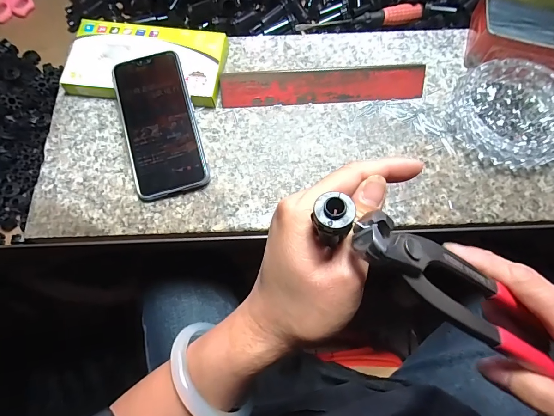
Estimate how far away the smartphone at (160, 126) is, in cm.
35.0
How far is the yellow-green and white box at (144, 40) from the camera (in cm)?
38.7
